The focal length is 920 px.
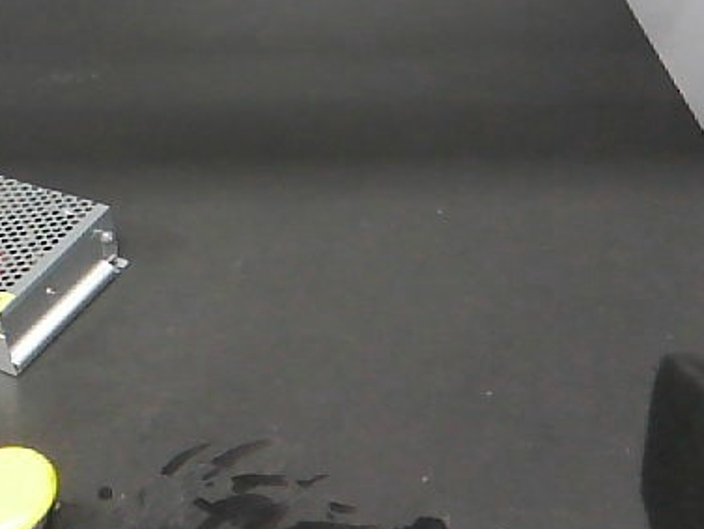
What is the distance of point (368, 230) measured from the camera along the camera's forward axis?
0.560m

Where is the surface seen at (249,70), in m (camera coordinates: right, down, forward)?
(-0.081, -0.153, 0.720)

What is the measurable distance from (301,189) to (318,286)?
3.76 inches

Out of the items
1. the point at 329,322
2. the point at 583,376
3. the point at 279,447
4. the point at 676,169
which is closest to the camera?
the point at 279,447

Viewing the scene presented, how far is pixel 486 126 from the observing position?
2.133 feet

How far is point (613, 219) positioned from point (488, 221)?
0.074m

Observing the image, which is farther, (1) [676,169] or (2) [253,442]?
(1) [676,169]

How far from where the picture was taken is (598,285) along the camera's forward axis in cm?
52.1

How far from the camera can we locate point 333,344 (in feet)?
1.596

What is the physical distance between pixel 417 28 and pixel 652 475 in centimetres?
68.5

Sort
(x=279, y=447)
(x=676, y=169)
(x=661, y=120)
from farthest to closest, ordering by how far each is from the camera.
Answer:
(x=661, y=120)
(x=676, y=169)
(x=279, y=447)

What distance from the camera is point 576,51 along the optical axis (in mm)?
734

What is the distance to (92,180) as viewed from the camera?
605mm

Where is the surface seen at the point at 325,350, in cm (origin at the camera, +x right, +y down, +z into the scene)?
(-1.4, 4.4, 48.4)

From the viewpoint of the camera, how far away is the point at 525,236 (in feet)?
1.816

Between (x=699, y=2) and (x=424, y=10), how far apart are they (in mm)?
238

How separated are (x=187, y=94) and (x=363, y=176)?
0.564ft

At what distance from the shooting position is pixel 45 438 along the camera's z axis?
44.2 cm

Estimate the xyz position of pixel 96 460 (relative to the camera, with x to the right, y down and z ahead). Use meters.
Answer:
(-0.118, 0.090, 0.431)

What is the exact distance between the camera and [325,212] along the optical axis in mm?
576

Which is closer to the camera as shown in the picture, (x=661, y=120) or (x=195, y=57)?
(x=661, y=120)

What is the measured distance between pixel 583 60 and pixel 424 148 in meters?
0.179

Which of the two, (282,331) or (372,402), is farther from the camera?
(282,331)
